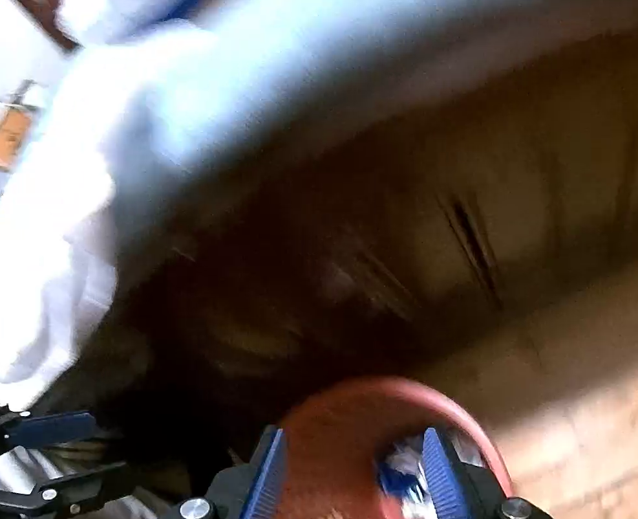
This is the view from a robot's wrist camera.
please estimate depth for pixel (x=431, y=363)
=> 56.6cm
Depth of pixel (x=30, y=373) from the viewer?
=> 25.0cm
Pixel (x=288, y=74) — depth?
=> 15.5cm
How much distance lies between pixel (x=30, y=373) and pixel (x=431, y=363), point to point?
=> 51.8cm
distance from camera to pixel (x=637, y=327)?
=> 42.0cm
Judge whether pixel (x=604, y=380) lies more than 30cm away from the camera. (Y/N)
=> Y
